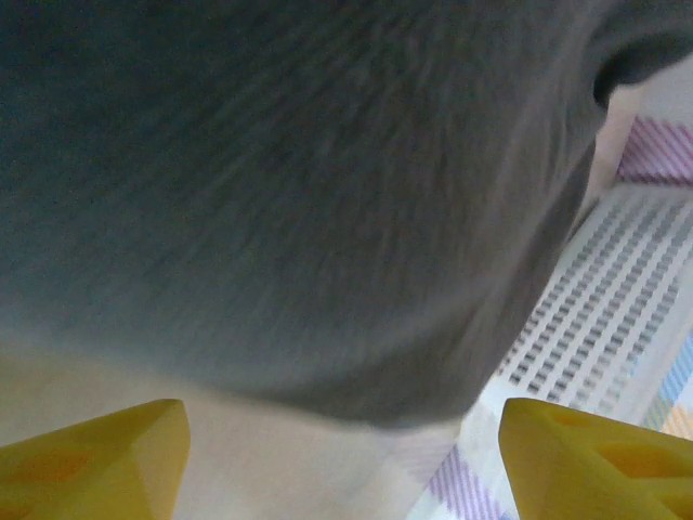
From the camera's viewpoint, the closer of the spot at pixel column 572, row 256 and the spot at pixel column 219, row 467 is the spot at pixel column 219, row 467.
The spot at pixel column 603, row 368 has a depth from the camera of 29 centimetres.
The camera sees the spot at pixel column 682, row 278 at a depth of 33 centimetres.
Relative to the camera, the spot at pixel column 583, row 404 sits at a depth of 28 centimetres.
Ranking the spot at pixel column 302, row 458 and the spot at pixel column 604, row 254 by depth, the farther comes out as the spot at pixel column 604, row 254.
